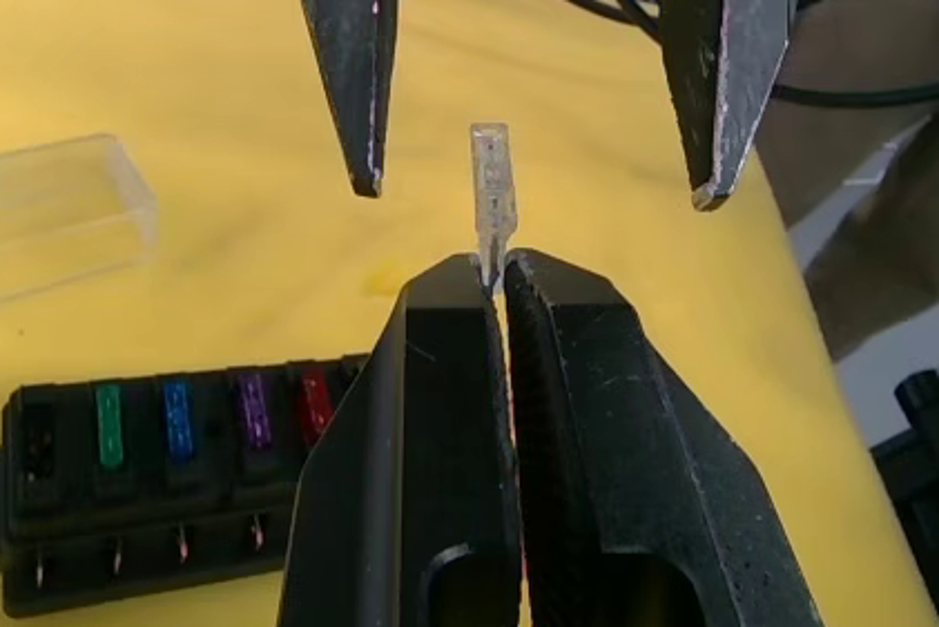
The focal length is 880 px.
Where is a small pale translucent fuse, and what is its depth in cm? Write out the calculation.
Pixel: (489, 184)
Endpoints: (490, 123), (499, 287)
Size in the image = √((499 − 490)² + (287 − 123)²) = 164 px
True size ≈ 1.8 cm
Distance from the camera = focal length × true size ÷ size in the image = 880 × 1.8 ÷ 164 = 9.7 cm
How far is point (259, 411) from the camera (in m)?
0.211
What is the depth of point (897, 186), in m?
0.924
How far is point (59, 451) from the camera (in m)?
0.193
